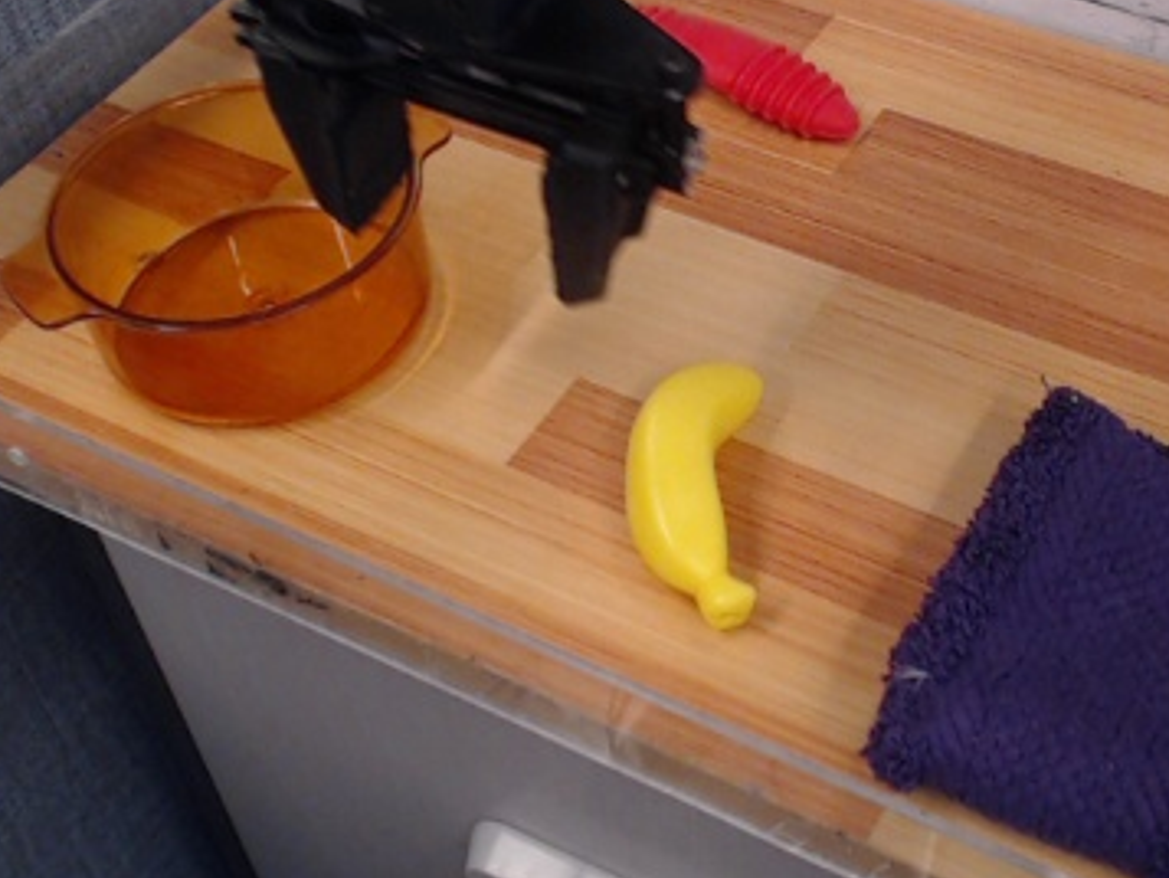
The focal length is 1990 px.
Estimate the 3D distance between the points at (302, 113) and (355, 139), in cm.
1.7
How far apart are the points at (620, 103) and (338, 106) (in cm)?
6.5
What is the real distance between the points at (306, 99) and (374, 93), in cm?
2.3
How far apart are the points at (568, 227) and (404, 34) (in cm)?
5.1
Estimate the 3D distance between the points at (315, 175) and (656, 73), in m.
0.091
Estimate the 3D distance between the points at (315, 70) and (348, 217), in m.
0.044
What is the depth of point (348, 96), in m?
0.410
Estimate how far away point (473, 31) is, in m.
0.371
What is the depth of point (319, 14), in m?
0.396
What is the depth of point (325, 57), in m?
0.397
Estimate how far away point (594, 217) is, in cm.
39.3
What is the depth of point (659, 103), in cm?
37.9
